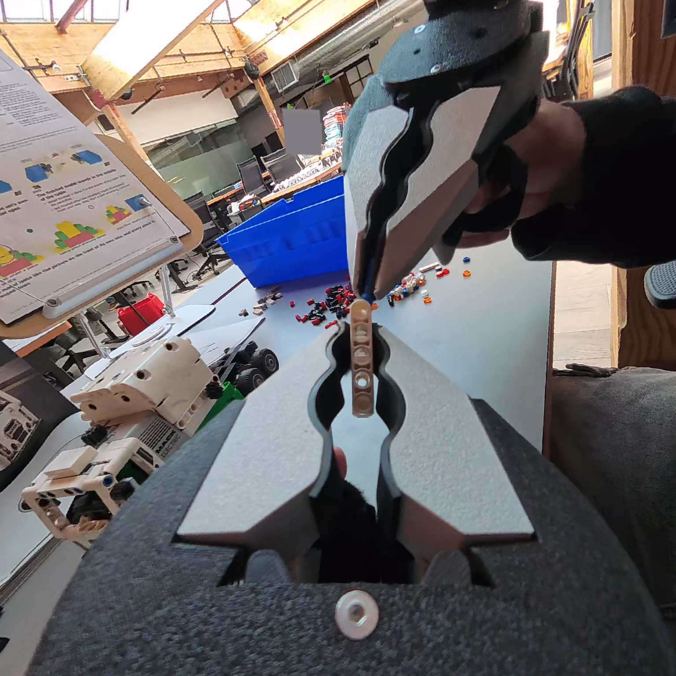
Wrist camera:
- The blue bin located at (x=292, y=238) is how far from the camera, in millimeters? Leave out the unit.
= 568
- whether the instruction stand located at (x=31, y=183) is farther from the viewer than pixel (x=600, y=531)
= Yes.
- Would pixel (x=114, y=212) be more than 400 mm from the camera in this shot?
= Yes.
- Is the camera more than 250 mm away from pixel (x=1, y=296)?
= Yes.
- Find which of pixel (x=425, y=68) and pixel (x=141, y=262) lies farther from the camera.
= pixel (x=141, y=262)
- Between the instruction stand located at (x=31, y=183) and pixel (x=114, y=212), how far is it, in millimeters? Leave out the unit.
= 103
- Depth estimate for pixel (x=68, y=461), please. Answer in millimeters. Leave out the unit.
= 212
